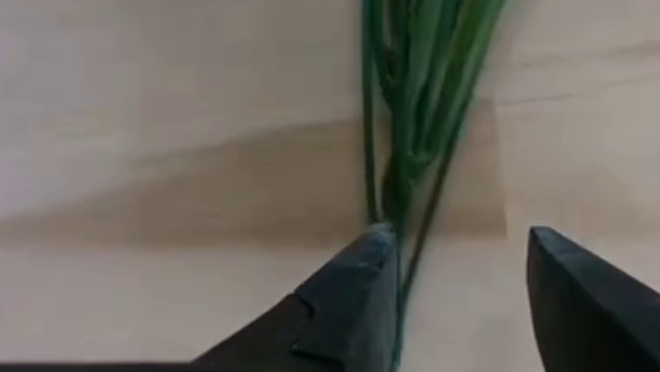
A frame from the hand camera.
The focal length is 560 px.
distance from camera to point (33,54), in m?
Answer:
Approx. 0.117m.
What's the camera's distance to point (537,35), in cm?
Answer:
Approx. 10.9cm.
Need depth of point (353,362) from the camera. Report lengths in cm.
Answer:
Approx. 6.9cm.
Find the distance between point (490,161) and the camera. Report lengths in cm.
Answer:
Approx. 11.7cm.
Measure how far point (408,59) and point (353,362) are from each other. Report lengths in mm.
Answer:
Approx. 64mm.
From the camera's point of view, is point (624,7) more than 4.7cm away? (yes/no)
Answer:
Yes.
